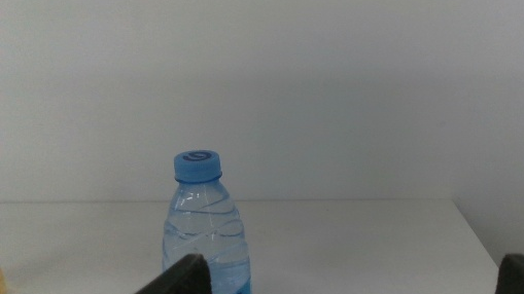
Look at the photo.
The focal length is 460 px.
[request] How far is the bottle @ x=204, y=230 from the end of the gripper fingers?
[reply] Estimated at 22.4 centimetres.
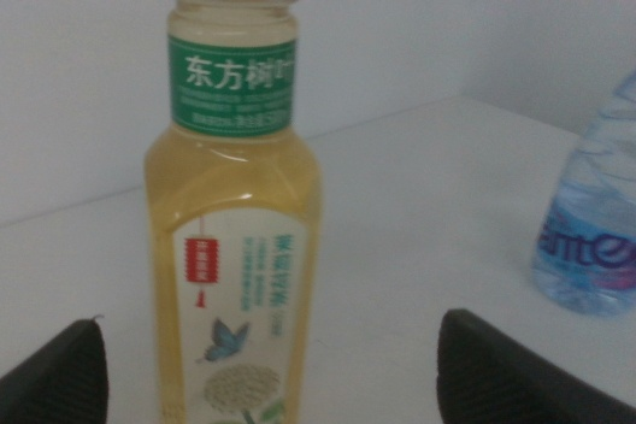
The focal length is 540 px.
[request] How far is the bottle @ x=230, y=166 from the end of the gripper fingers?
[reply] Estimated at 6.2 centimetres.
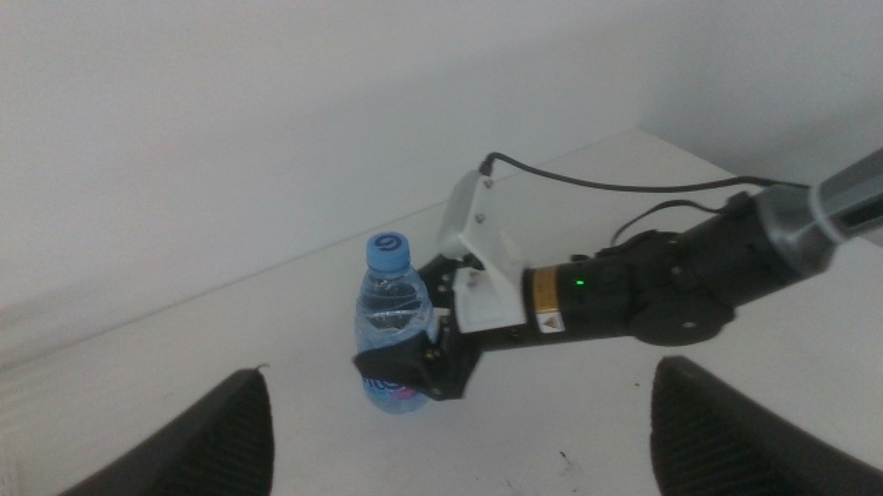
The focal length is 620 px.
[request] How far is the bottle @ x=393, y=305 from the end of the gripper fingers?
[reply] Estimated at 33.5 centimetres.
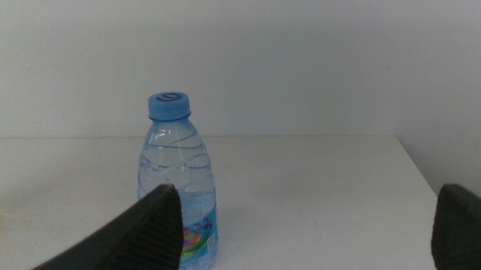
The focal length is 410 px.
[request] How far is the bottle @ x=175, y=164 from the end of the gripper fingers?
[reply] Estimated at 22.5 centimetres.
